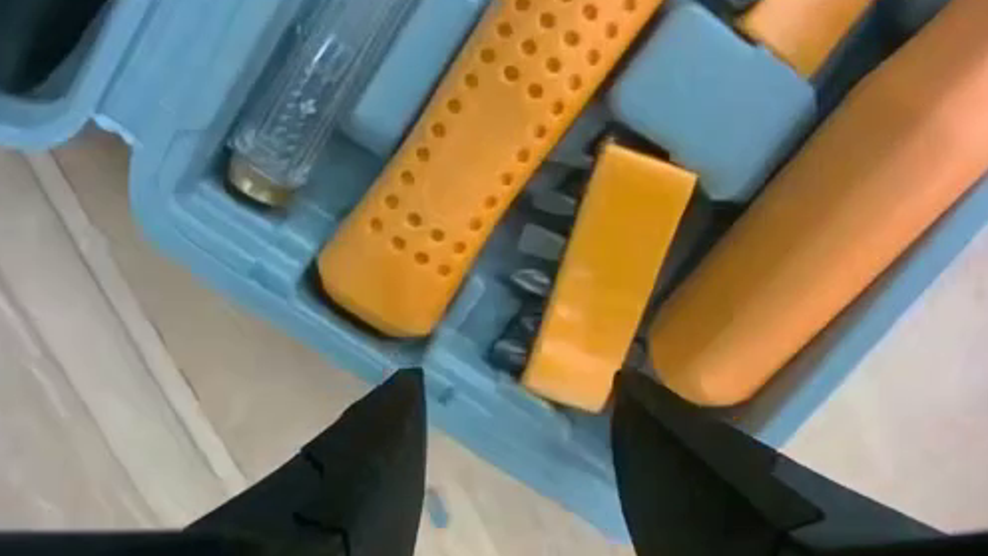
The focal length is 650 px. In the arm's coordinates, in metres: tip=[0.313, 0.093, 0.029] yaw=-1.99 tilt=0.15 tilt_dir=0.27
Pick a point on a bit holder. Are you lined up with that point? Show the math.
Bit holder: at (598, 266)
Going straight down, the gripper lands at: (542, 381)
Offset right in the image ≈ 0.010 m
Offset up in the image ≈ 0.022 m
Image right, in the arm's axes = (cos(yaw), sin(yaw)) = (cos(-1.99), sin(-1.99)) = (-0.407, -0.913)
Image up, in the arm's axes = (-sin(yaw), cos(yaw)) = (0.913, -0.407)
Move = offset right × image right + offset up × image up = 0.010 × (-0.407, -0.913) + 0.022 × (0.913, -0.407) = (0.016, -0.018) m
New position = tip + move = (0.313, 0.093) + (0.016, -0.018) = (0.329, 0.075) m
Distance to move = √(0.016² + (-0.018)²) = 0.024 m
Lined up (within 0.02 m)? 0.024 ≥ 0.02, so no
